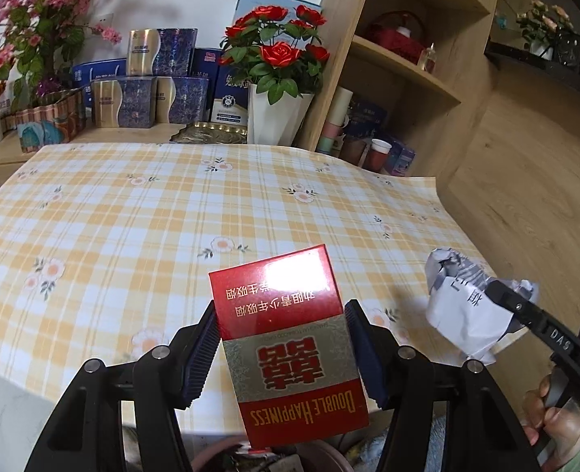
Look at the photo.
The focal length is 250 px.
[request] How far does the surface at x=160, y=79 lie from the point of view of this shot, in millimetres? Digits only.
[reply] 588
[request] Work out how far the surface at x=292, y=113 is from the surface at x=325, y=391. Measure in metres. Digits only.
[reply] 0.619
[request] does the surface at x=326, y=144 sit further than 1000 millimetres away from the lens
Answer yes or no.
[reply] No.
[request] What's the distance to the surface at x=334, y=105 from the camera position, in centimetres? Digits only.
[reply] 59.8
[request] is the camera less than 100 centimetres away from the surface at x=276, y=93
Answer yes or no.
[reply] Yes.
